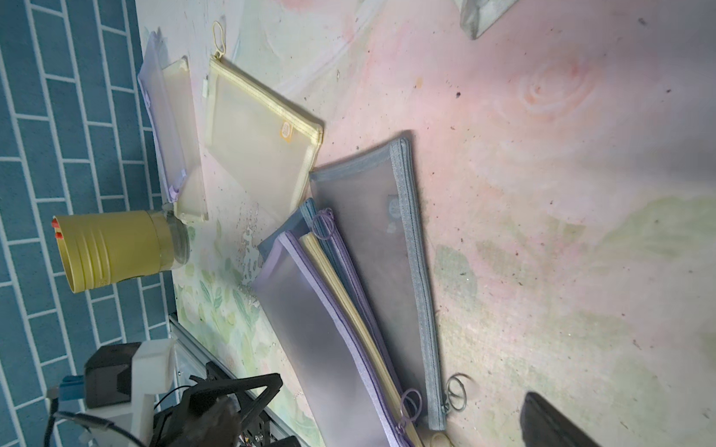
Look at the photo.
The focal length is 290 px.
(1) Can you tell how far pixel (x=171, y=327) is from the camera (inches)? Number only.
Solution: 27.6
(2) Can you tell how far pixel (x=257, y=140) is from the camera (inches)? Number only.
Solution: 14.4
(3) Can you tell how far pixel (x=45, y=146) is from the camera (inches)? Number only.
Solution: 20.6
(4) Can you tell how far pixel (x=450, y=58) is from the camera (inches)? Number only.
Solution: 8.1
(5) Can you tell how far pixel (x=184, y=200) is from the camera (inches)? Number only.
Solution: 20.3
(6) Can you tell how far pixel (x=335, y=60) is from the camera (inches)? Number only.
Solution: 10.8
